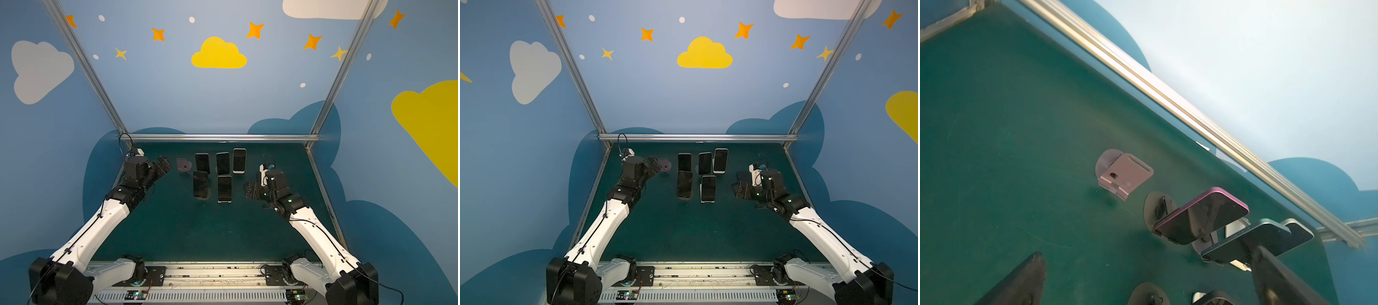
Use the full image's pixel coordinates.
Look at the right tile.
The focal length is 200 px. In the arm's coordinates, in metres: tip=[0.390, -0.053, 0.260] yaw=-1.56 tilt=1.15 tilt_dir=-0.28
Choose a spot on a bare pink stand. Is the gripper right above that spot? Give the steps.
Bare pink stand: pixel (1126, 176)
Going straight down, the gripper lands at: (1042, 283)
Error right in the picture ≈ 0.080 m
Error up in the picture ≈ 0.134 m
Picture right, in the arm's axes = (cos(yaw), sin(yaw)) = (cos(-1.56), sin(-1.56)) = (0.011, -1.000)
Picture up, in the arm's axes = (-sin(yaw), cos(yaw)) = (1.000, 0.011)
Move = error right × picture right + error up × picture up = 0.080 × (0.011, -1.000) + 0.134 × (1.000, 0.011) = (0.135, -0.079) m
New position = tip + move = (0.390, -0.053) + (0.135, -0.079) = (0.525, -0.132) m
Distance to move = √(0.135² + (-0.079)²) = 0.156 m
Lined up (within 0.02 m)? 0.156 ≥ 0.02, so no
